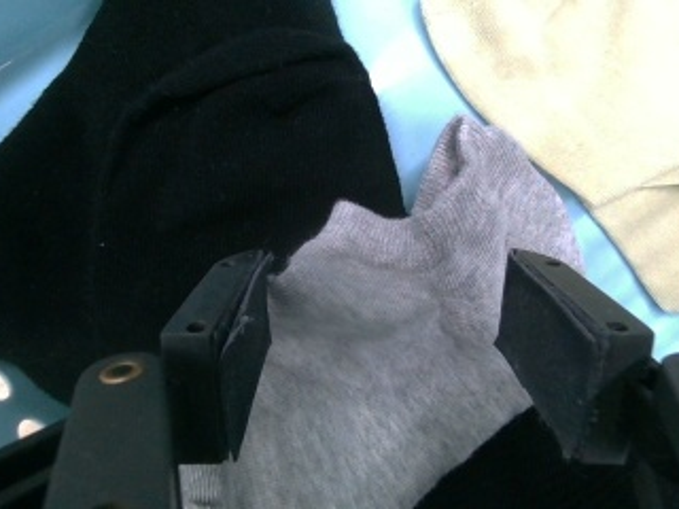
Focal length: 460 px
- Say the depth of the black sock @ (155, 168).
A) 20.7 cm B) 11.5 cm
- B
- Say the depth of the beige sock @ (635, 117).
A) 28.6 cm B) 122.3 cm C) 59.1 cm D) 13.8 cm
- D
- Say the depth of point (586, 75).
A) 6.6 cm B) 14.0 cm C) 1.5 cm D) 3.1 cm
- B
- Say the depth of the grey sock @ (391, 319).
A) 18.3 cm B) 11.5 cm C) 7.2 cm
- B
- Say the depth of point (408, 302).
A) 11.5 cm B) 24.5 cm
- A
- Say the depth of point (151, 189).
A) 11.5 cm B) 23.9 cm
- A
